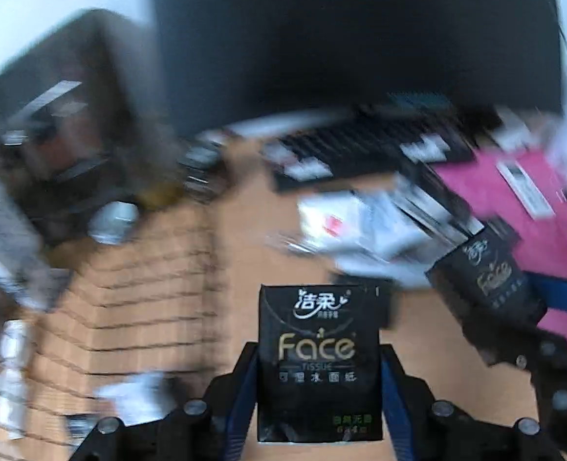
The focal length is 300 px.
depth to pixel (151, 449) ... 61 millimeters.
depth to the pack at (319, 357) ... 106 millimeters.
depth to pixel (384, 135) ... 406 millimeters.
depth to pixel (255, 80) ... 272 millimeters.
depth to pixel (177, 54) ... 242 millimeters.
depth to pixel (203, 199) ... 379 millimeters.
